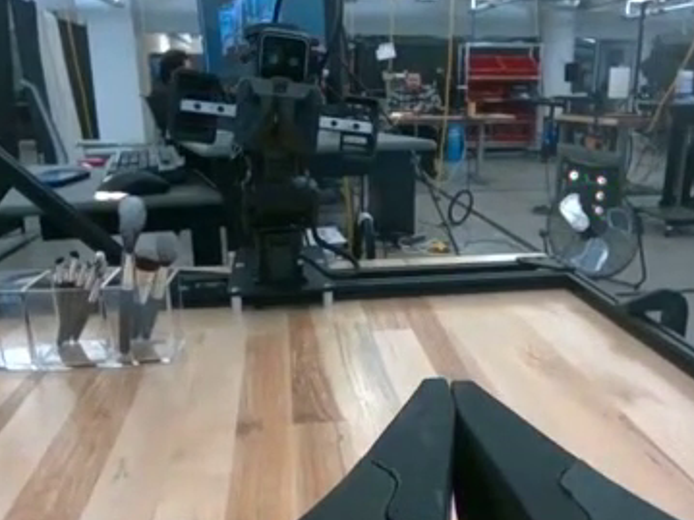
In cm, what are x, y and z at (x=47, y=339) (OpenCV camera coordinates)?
(-27.1, 7.3, 58.4)

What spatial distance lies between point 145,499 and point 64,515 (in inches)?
1.84

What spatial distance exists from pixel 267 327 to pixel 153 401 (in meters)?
0.176

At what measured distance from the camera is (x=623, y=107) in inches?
179.93

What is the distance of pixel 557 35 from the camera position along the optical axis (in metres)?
4.725

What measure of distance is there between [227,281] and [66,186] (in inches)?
23.25

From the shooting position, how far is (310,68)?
59.8cm

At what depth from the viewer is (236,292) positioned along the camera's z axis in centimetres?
73.3

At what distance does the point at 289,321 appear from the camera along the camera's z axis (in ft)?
2.274

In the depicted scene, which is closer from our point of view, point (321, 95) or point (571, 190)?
point (321, 95)

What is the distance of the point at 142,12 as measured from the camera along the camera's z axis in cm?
448.0

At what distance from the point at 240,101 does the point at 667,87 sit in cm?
467.4

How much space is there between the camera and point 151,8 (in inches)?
176.14

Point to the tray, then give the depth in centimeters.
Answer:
[12,319], 58.1 centimeters

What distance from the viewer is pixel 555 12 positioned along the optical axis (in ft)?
15.401

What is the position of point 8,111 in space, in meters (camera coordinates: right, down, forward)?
(-1.745, -0.765, 3.403)

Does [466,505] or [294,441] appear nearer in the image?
[466,505]

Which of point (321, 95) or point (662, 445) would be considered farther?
point (321, 95)
